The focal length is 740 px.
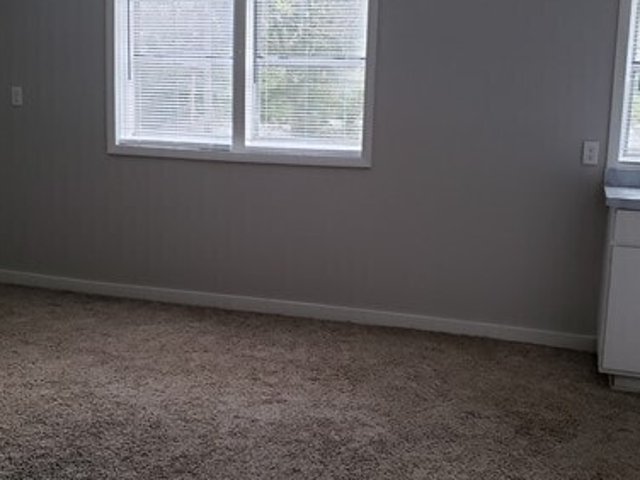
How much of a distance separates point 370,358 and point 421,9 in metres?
1.84

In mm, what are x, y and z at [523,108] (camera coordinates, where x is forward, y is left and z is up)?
(3833, -1051, 682)

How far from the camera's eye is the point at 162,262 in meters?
4.61

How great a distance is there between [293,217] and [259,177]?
31 centimetres

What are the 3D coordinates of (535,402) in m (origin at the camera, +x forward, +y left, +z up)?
(3.21, -0.93, -0.70)

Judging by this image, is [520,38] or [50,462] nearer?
[50,462]

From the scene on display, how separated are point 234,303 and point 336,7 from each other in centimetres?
183

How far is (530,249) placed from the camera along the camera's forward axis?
12.9 ft

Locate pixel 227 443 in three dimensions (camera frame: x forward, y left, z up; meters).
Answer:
(2.75, 0.34, -0.76)

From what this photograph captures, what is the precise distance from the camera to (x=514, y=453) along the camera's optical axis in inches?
108

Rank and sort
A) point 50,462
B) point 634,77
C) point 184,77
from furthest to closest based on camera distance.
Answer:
point 184,77
point 634,77
point 50,462

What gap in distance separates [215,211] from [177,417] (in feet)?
5.69

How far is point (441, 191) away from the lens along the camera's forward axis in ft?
13.2

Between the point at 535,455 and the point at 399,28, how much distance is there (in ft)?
7.57

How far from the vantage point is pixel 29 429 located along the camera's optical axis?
283cm

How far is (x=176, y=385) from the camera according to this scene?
329cm

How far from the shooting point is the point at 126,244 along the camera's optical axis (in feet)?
15.3

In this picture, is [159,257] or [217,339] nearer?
[217,339]

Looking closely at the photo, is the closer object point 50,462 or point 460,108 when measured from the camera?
point 50,462

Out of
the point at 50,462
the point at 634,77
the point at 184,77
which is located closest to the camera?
the point at 50,462

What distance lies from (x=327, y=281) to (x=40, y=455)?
2037 millimetres

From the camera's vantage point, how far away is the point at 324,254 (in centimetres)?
428

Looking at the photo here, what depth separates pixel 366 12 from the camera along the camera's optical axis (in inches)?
158
